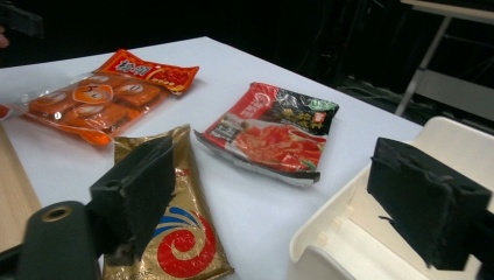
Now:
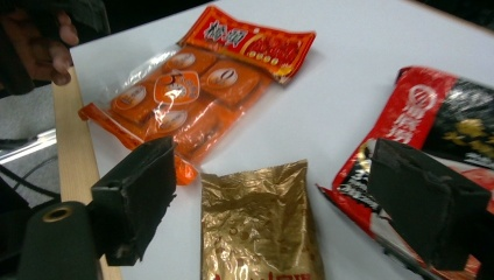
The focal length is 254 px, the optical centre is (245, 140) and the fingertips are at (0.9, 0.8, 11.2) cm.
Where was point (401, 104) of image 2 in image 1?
[249, 100]
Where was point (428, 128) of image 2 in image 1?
[263, 111]
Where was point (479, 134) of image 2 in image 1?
[292, 114]
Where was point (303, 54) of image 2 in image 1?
[191, 78]
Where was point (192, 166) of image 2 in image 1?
[107, 135]
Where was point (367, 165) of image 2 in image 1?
[225, 123]
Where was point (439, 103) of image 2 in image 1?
[272, 101]
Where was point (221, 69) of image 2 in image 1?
[131, 85]
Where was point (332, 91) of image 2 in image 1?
[211, 100]
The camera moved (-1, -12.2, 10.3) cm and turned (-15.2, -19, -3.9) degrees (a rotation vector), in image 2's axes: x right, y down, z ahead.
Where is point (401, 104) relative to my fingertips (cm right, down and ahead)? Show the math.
In image 1: (249, 100)
Lens distortion: small
Corrected for the turn = (249, 100) rotated by (15.2, 19, 3.9) degrees = (348, 24)
Shift in y = 24 - 104 = -80 px
Pixels from centre = 24 - 140 = -116 px
Depth = (focal length * move down - pixels from centre * move ahead) / shift = (254 * (-12.2) - (-116) * 10.3) / (-80) = (-3098.8 - (-1194.8)) / (-80) = -1904 / (-80) = 23.8 cm
Right of the camera = (x - centre x) * depth / focal length = (401 - 245) * 23.8 / 254 = 14.6 cm
Down from the camera = (y - centre y) * depth / focal length = (104 - 140) * 23.8 / 254 = -3.4 cm
Offset = (right, down, depth) - fingertips = (14.6, -3.4, 23.8) - (0.9, 0.8, 11.2) = (13.7, -4.2, 12.6) cm
Between the fingers? no
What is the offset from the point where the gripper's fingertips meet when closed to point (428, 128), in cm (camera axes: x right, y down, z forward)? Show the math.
In image 1: (263, 111)
Lens distortion: small
Corrected for the turn = (263, 111) rotated by (15.2, 19, 3.9) degrees = (363, 37)
Shift in y = 37 - 128 = -91 px
Pixels from centre = 37 - 140 = -103 px
Depth = (focal length * move down - pixels from centre * move ahead) / shift = (254 * (-12.2) - (-103) * 10.3) / (-91) = (-3098.8 - (-1060.9)) / (-91) = -2037.9 / (-91) = 22.4 cm
Right of the camera ≈ 16.3 cm
Down from the camera ≈ -1.0 cm
Offset = (right, down, depth) - fingertips = (16.3, -1.0, 22.4) - (0.9, 0.8, 11.2) = (15.4, -1.8, 11.2) cm
Between the fingers? no
